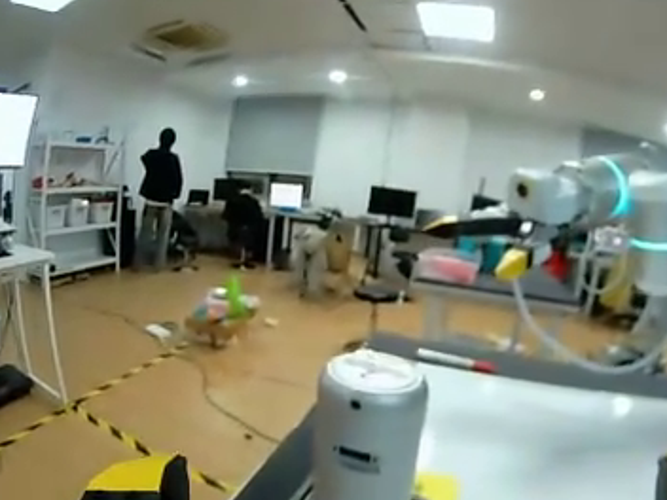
Looking at this photo, what's the depth of pixel (209, 112)? Use meters. Roughly is fine.
Answer:
5.7 m.
Work out how far pixel (628, 453) is from the camera's viewpoint. Use meters. Roughly is fine.
Answer:
0.4 m.
In terms of distance to the camera, which is greater: the probe @ (364, 436) or pixel (374, 243)?
Answer:
Pixel (374, 243).
what depth is pixel (336, 273) at
Use meters. Roughly is fine.
Answer:
4.1 m.
Along the viewing direction, how far away is pixel (455, 112)? Use meters. Roughly is fine.
Answer:
4.9 m.
I want to know how far the probe @ (364, 436) is from pixel (336, 273). Use meters. Roughly is fine.
Answer:
3.9 m.
Which is closer: pixel (133, 470), pixel (357, 396)?
Answer:
Pixel (133, 470).
